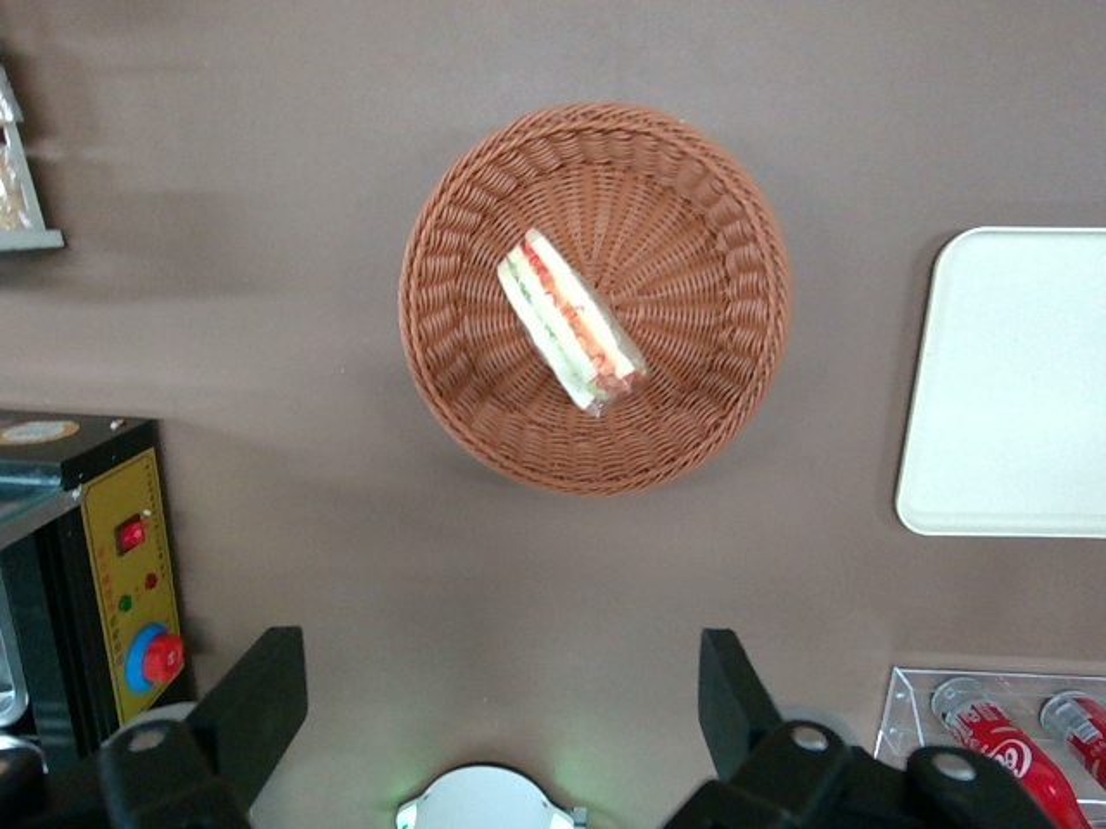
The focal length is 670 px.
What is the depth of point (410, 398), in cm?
58.4
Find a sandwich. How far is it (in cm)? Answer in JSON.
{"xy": [571, 323], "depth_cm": 46.7}
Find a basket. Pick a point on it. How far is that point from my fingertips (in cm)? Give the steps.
Where the fingertips would meet: pixel (508, 638), depth ≈ 16.3 cm
Basket: pixel (709, 206), depth ≈ 50.8 cm
Ahead = object depth - fingertip depth = 50.8 - 16.3 = 34.5 cm
Right of the fingertips ≈ 12.7 cm
Down from the fingertips ≈ -21.7 cm
Straight-line distance = √(ahead² + right² + down²) = √(34.5² + 12.7² + (-21.7)²) = 42.7 cm
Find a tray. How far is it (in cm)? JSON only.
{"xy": [1020, 380], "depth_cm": 56.2}
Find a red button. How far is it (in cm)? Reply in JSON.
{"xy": [132, 536], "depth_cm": 56.5}
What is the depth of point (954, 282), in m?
0.539
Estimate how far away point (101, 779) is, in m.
0.097
